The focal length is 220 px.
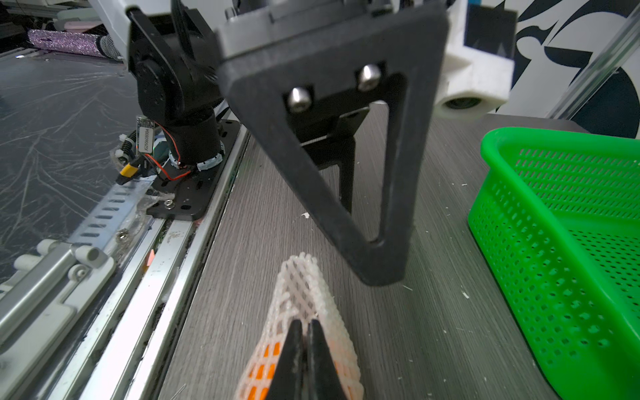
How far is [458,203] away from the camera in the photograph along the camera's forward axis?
305 millimetres

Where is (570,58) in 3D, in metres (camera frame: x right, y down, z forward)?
(0.567, -0.289, 0.483)

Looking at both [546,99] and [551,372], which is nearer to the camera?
[551,372]

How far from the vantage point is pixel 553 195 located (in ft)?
0.897

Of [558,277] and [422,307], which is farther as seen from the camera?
[422,307]

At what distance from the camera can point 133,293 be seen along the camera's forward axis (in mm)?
206

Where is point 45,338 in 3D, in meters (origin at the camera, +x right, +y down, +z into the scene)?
(-0.184, 0.089, 0.156)

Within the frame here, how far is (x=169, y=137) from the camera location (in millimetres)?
259

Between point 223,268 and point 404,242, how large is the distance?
0.191 metres

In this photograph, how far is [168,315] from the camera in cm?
19.0

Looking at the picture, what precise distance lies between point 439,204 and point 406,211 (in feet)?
0.876

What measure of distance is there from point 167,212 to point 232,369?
16.5cm

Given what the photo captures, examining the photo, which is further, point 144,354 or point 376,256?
point 144,354

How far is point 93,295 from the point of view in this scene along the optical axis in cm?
18.3

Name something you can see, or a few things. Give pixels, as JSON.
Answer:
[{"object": "orange", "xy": [265, 355]}, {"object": "foam net", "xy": [304, 287]}]

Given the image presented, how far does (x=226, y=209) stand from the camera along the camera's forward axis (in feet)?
0.890

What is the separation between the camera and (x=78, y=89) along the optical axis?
406 millimetres

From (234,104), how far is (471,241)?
30.1 centimetres
